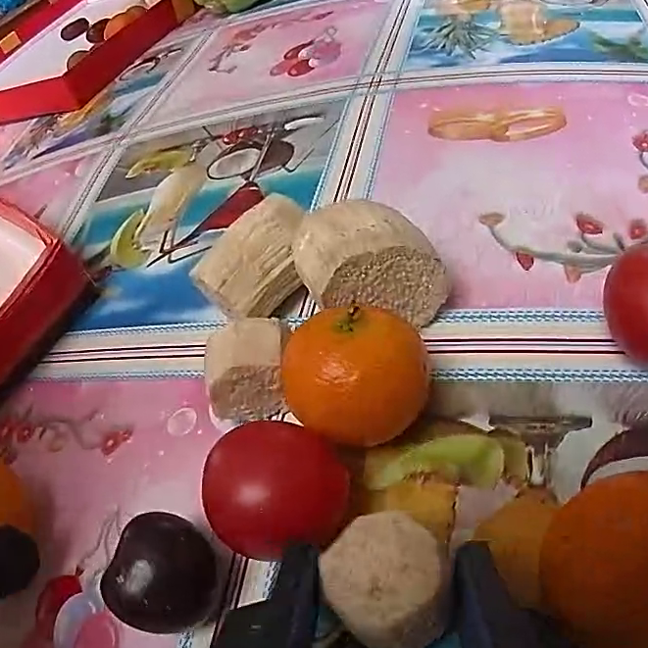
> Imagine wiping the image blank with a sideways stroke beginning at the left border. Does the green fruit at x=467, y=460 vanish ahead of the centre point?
no
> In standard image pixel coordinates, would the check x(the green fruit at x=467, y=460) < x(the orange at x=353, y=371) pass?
no
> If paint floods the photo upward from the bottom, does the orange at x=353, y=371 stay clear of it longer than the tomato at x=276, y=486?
yes
